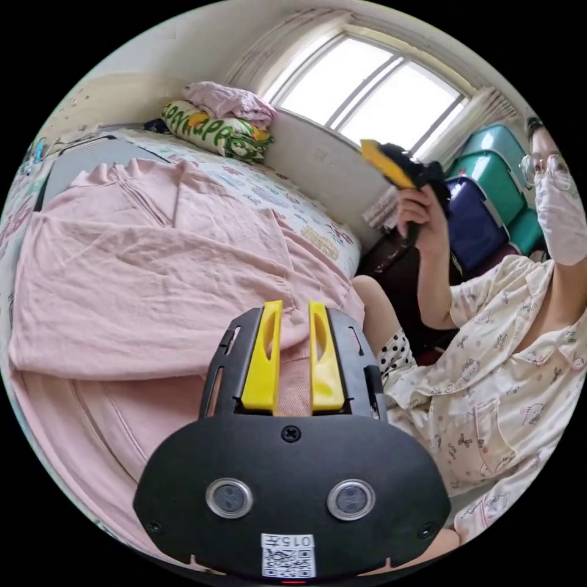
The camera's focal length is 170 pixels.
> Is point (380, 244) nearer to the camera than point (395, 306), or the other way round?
Point (395, 306), I think.
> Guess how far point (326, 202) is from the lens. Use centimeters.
Maybe 157.9 cm.
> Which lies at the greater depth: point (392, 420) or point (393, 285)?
Point (393, 285) is further away.
